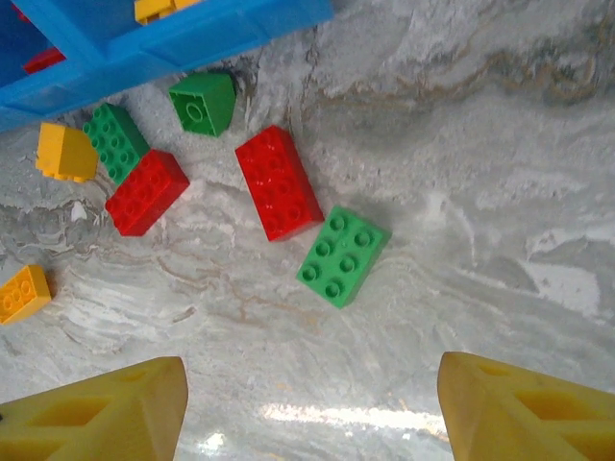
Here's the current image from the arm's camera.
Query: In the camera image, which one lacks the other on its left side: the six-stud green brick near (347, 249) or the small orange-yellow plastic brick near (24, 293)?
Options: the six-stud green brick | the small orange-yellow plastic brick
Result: the small orange-yellow plastic brick
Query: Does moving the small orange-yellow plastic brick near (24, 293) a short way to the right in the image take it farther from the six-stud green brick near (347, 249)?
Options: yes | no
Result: no
